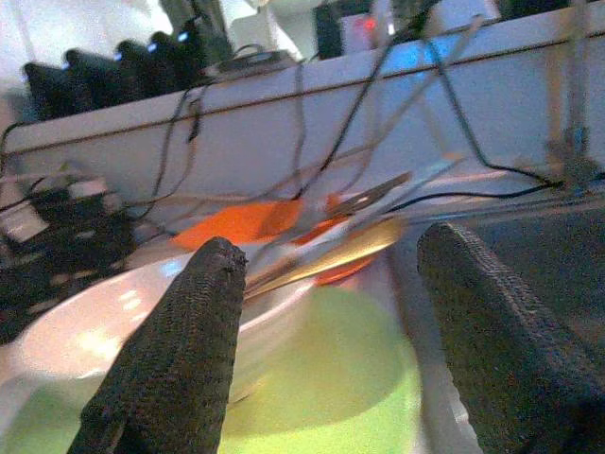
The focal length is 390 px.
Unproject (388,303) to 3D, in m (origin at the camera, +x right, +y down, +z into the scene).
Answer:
(0.070, 0.063, 0.319)

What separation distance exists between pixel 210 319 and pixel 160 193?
2.043 ft

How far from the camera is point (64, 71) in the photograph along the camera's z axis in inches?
26.32

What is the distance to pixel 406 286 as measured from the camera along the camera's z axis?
1.137 ft

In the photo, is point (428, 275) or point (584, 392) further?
point (428, 275)

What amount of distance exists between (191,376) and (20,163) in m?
0.813

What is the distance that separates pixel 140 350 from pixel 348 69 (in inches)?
21.51

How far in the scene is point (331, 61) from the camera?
545mm

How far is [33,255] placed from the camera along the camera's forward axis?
41.4 cm

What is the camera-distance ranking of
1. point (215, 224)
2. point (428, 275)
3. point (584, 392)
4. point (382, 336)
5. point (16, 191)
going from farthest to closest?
point (16, 191)
point (215, 224)
point (382, 336)
point (428, 275)
point (584, 392)

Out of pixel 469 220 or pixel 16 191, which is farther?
pixel 16 191

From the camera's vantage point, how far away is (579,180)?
0.490 meters

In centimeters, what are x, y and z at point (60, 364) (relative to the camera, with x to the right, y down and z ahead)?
(-12.6, 7.0, 19.3)

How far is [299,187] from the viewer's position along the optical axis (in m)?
0.599

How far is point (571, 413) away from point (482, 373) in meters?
0.018

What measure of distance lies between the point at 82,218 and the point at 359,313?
0.490m

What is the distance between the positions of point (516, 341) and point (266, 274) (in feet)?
0.546

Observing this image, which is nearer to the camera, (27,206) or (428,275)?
(428,275)

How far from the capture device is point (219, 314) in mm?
81

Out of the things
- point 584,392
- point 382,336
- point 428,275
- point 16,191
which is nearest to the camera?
point 584,392

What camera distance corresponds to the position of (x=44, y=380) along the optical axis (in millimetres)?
155

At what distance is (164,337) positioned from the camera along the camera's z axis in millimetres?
66

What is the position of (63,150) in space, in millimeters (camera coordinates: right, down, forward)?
(-429, -138, 669)
